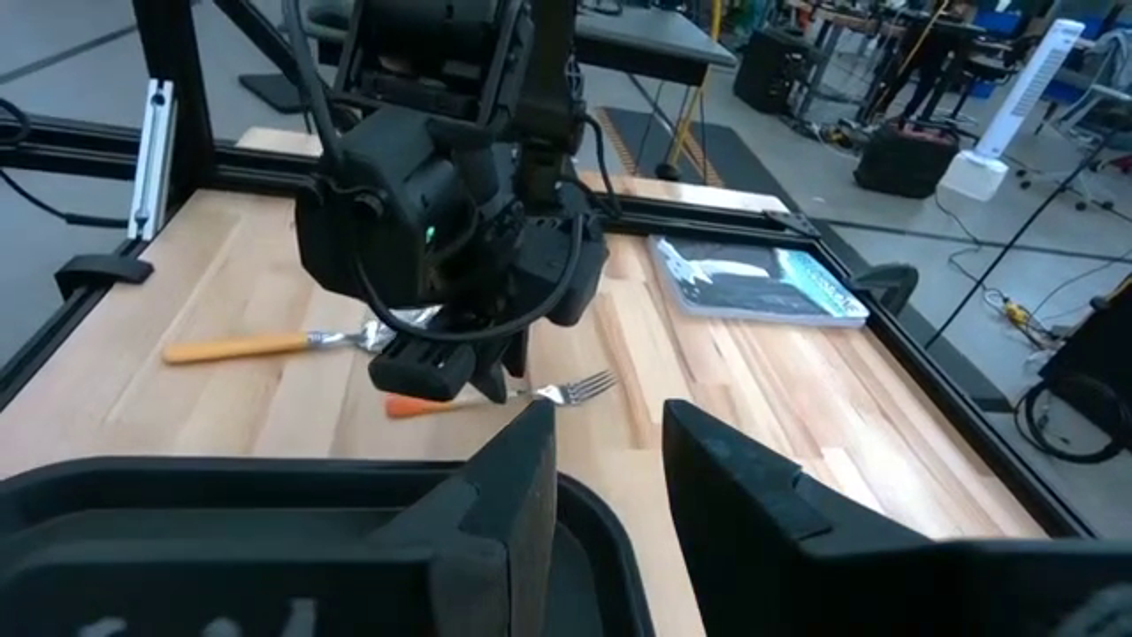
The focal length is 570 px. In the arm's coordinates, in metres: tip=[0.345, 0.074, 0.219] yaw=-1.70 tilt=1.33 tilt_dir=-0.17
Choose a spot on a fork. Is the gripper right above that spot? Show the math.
Fork: pixel (568, 395)
Going straight down, the gripper lands: below the picture
Error right in the picture ≈ 0.034 m
Error up in the picture ≈ 0.263 m
Picture right, in the arm's axes = (cos(yaw), sin(yaw)) = (cos(-1.70), sin(-1.70)) = (-0.129, -0.992)
Picture up, in the arm's axes = (-sin(yaw), cos(yaw)) = (0.992, -0.129)
Move = error right * picture right + error up * picture up = 0.034 * (-0.129, -0.992) + 0.263 * (0.992, -0.129) = (0.257, -0.068) m
Goal = tip + move = (0.345, 0.074) + (0.257, -0.068) = (0.602, 0.006) m
Distance to move = sqrt(0.257^2 + (-0.068)^2) = 0.266 m
Lined up (within 0.02 m)? 0.266 >= 0.02, so no
